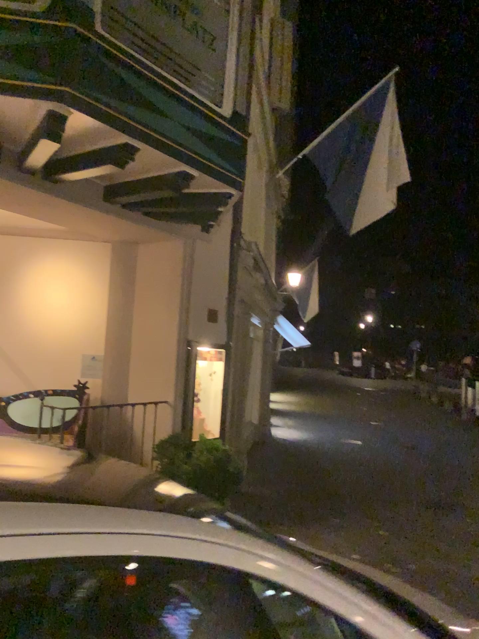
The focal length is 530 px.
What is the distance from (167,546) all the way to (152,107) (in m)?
3.11

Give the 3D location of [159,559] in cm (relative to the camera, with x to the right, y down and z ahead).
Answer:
(-14, 44, 94)

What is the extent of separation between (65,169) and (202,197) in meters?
1.12

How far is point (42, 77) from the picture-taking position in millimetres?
2938

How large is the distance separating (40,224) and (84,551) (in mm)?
4427

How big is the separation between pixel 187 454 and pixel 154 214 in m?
2.08

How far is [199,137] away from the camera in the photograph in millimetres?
3889

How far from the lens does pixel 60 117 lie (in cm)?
306

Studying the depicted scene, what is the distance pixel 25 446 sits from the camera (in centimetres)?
139

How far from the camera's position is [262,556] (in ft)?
3.47

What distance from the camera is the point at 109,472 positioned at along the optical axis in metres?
1.17

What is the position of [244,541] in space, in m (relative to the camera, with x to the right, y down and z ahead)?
(0.01, 0.47, 1.09)

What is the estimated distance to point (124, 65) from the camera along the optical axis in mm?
3266

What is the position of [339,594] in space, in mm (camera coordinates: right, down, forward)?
(205, 573, 1080)

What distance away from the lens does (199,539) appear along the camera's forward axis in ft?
3.32

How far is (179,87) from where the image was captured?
370 cm

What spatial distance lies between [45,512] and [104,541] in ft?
0.37
